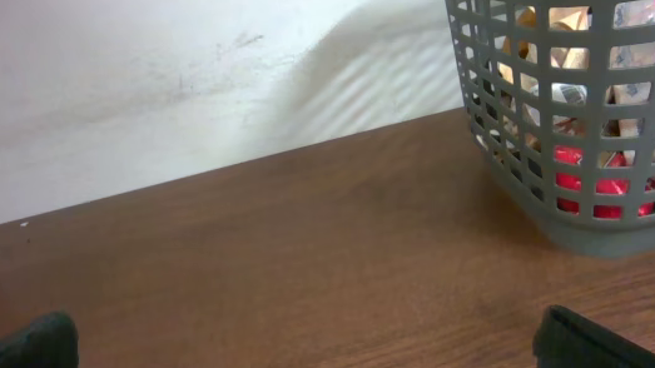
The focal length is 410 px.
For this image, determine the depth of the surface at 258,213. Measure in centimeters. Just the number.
48.9

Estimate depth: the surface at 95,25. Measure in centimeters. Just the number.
52.9

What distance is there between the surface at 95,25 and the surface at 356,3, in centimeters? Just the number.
34.3

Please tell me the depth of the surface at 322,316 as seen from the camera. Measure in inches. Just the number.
13.0

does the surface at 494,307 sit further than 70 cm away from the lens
no

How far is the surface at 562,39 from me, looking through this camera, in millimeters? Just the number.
233

